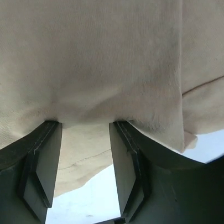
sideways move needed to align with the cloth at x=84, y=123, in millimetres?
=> Around 2 millimeters right.
